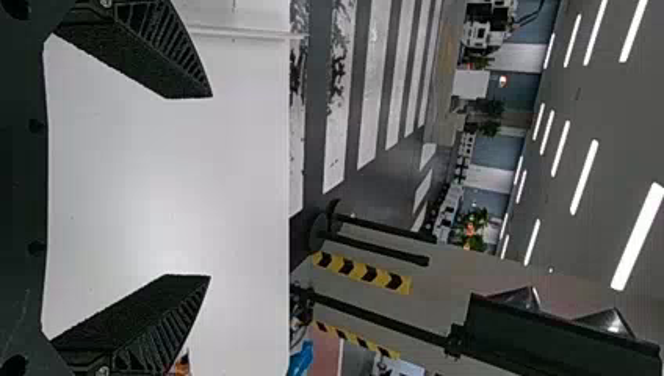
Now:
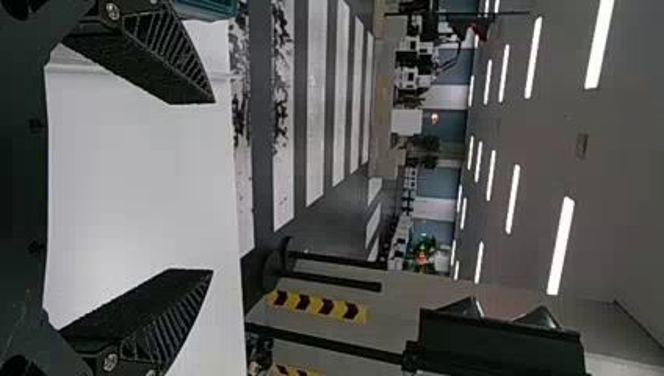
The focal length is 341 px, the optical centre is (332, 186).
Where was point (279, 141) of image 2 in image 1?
[334, 101]
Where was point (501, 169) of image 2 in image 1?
[574, 144]
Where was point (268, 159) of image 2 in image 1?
[322, 119]
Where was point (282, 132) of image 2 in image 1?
[338, 91]
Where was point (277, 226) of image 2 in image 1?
[327, 188]
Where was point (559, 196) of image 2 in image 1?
[646, 182]
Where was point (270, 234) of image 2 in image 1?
[318, 196]
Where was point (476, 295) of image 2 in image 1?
[533, 282]
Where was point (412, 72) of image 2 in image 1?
[483, 28]
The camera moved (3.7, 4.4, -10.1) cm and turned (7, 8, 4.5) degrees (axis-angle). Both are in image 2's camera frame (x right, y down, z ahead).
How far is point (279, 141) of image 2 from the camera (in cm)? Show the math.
Same point in image 1: (334, 101)
Lens distortion: small
Without the rotation = (334, 101) rotated by (-7, -8, -4.5) degrees = (282, 146)
Parallax in y = 146 - 141 = 5 px, too small to triangulate
Depth ≈ 267.3 cm
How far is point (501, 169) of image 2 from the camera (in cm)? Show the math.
Same point in image 1: (574, 144)
Lens distortion: small
Without the rotation = (574, 144) rotated by (-7, -8, -4.5) degrees = (505, 172)
Parallax in x = 505 - 501 = 4 px, too small to triangulate
Depth ≈ 719.0 cm
